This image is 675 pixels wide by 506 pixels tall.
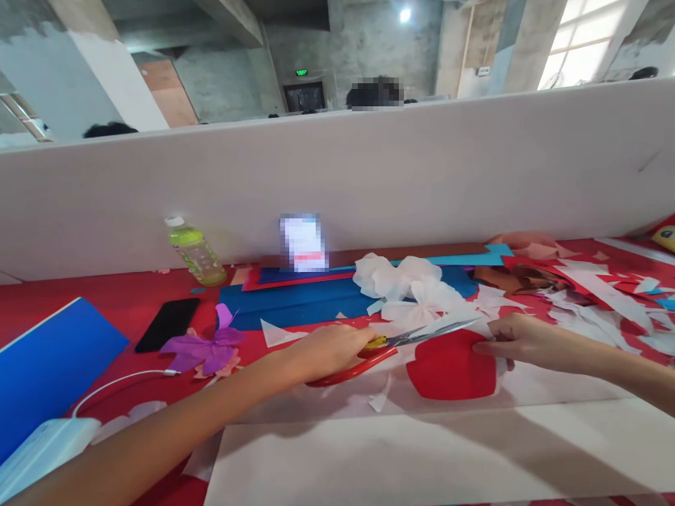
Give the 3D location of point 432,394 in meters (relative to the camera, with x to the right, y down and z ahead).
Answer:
(0.104, 0.207, 0.282)

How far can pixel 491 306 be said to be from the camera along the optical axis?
0.455 m

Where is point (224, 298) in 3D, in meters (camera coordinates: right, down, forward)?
(-0.233, 0.126, 0.524)

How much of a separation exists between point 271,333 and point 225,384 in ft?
0.737

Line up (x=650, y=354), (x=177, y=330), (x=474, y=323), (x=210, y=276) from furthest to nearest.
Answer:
(x=210, y=276) > (x=177, y=330) > (x=650, y=354) > (x=474, y=323)

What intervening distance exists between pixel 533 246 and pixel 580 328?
23.7cm

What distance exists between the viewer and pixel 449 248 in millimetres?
578

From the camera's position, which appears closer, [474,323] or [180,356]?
[474,323]

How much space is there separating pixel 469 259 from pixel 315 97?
6207 mm

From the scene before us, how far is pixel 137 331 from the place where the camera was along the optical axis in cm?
48.3

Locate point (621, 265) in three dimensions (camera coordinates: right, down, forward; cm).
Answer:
(57.9, 3.6, 54.3)

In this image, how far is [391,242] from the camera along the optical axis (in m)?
0.576

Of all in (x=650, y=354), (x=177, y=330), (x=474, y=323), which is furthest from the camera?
(x=177, y=330)

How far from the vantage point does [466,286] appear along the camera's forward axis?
496 mm

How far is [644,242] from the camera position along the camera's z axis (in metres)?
0.623

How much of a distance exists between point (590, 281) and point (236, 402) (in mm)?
599

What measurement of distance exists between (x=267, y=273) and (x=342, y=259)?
0.562ft

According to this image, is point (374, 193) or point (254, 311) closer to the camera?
point (254, 311)

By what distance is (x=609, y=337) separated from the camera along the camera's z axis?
383 mm

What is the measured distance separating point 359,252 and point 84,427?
1.736 ft

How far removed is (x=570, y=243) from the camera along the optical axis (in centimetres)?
62.2

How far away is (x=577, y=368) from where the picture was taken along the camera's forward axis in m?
0.219

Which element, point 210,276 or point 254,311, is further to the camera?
point 210,276
